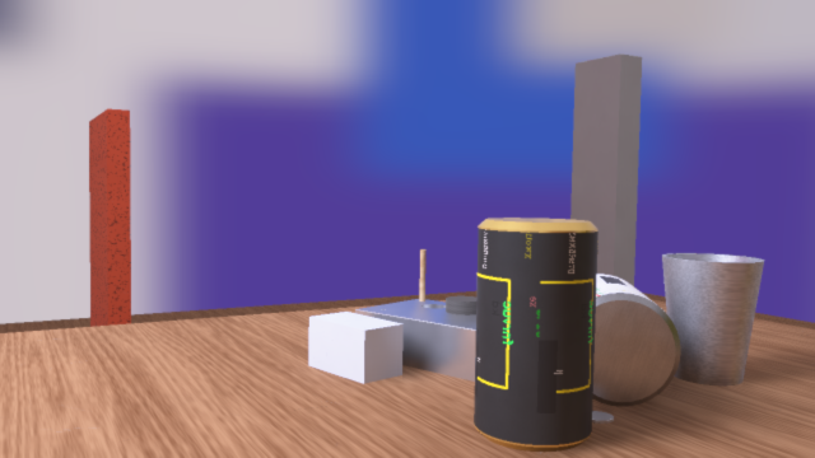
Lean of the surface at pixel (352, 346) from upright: 0 degrees
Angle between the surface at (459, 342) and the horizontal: 90 degrees
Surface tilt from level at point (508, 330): 90 degrees
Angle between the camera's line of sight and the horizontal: 3 degrees
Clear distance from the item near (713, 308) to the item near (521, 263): 13.5 centimeters
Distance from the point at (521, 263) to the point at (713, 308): 21.1 centimeters
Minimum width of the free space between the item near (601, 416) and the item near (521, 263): 1.1 centimeters
